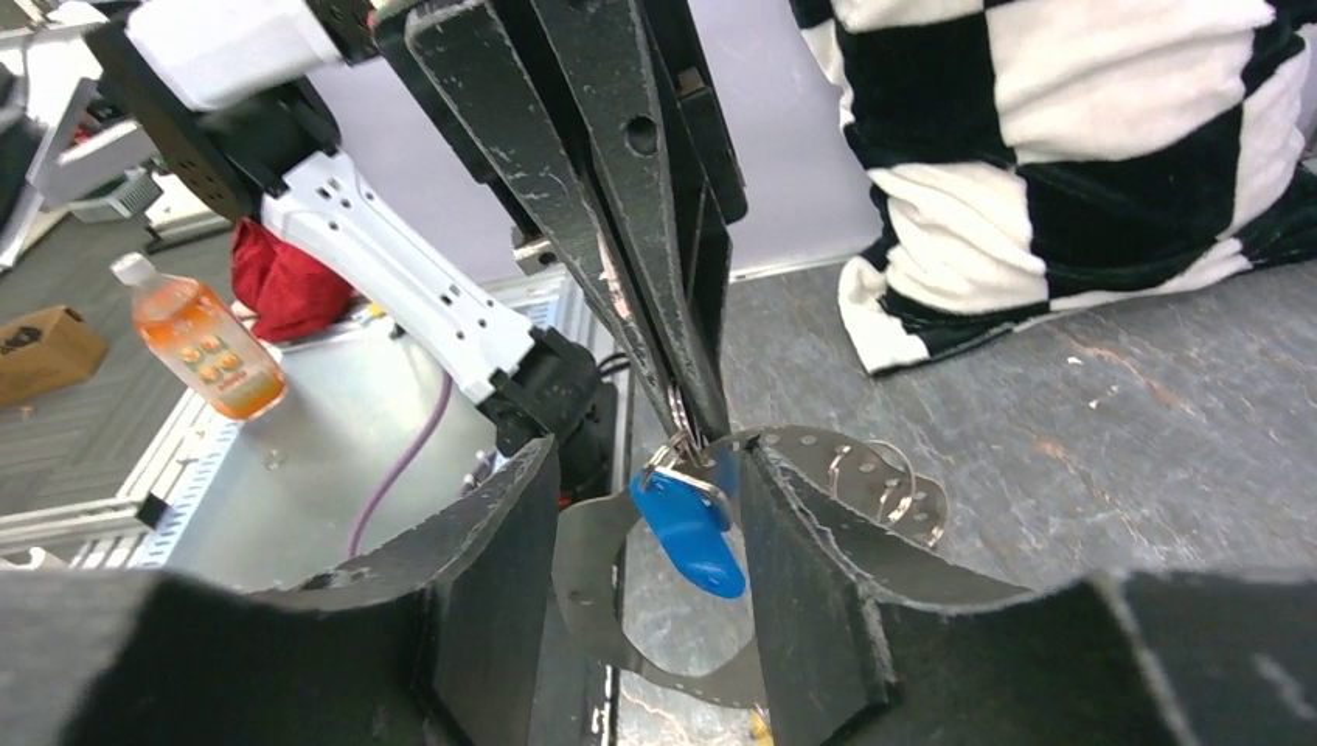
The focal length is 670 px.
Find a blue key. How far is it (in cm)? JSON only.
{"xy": [684, 516], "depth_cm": 16.9}
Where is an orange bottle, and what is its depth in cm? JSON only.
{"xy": [194, 333], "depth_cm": 68.3}
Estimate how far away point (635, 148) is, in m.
0.16
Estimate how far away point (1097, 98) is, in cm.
44.6
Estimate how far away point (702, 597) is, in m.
0.49
